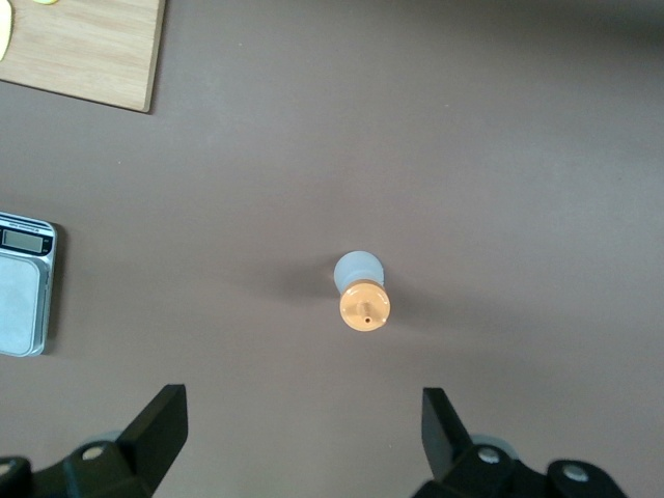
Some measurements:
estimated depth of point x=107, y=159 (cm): 56.1
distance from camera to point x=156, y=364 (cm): 61.1
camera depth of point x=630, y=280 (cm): 57.8
